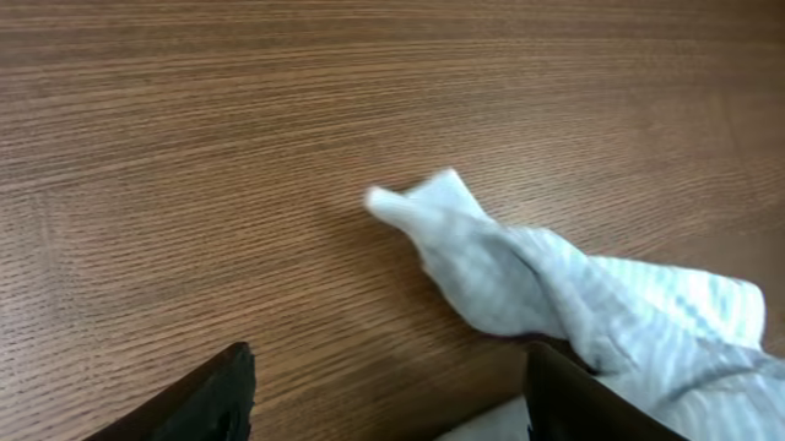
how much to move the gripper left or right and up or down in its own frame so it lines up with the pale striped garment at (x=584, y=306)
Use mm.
90 mm right; 45 mm down
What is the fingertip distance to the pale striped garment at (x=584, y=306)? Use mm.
128 mm
